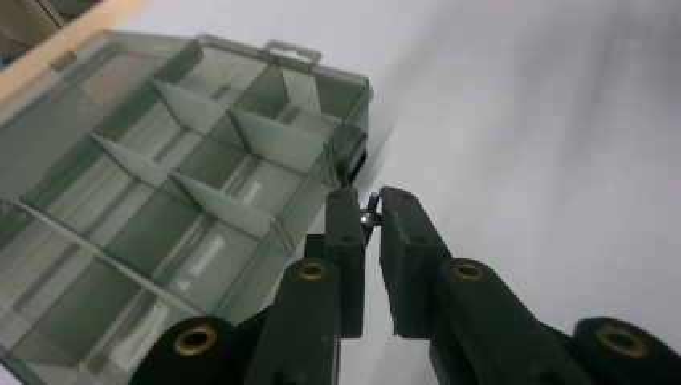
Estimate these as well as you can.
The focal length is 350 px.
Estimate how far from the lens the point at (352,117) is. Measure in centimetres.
Around 18.6 centimetres.
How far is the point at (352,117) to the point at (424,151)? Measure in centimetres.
Around 5.8 centimetres.
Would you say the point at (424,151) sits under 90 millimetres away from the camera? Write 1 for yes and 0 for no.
0
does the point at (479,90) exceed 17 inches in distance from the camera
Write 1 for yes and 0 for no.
0
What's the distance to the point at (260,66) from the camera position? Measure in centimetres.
Around 22.9 centimetres.
